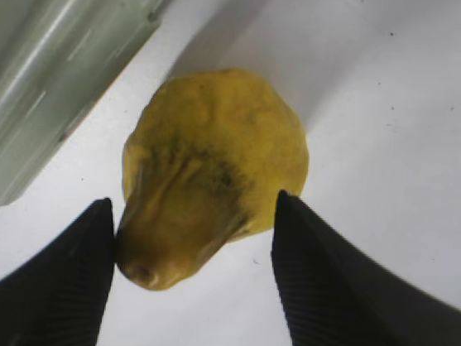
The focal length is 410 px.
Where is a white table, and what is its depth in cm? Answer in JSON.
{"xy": [378, 57], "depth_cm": 17.0}
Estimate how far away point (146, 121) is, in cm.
14.4
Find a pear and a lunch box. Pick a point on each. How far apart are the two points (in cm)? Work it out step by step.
Pear: at (209, 174), depth: about 12.3 cm
Lunch box: at (23, 65), depth: about 11.7 cm
Gap in the image plane: about 6.2 cm
Depth gap = 12.3 - 11.7 = 0.6 cm
Distance = sqrt(gap in the image plane^2 + depth gap^2) = sqrt(6.2^2 + 0.6^2) = 6.2 cm
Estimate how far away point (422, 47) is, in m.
0.167
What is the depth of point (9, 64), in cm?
11.7
